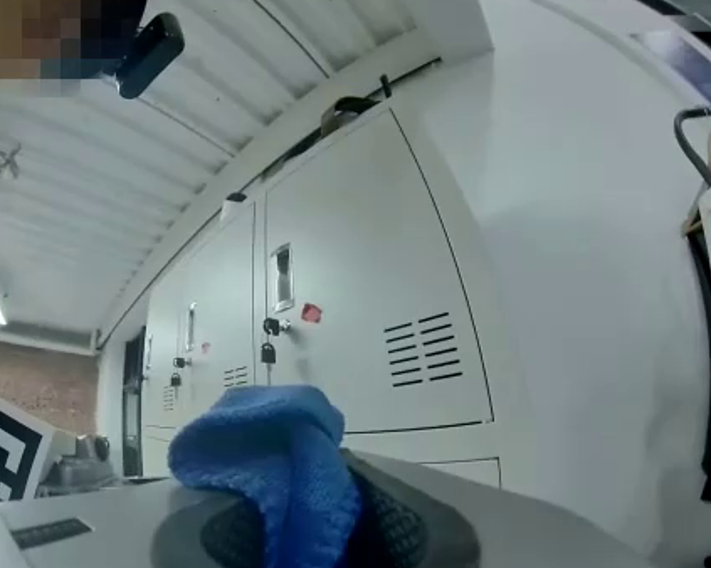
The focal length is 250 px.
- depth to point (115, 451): 2.210 meters
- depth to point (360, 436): 0.231 meters
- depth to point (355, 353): 0.266 meters
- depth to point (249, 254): 0.428 meters
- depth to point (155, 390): 0.514 meters
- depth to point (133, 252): 1.932 meters
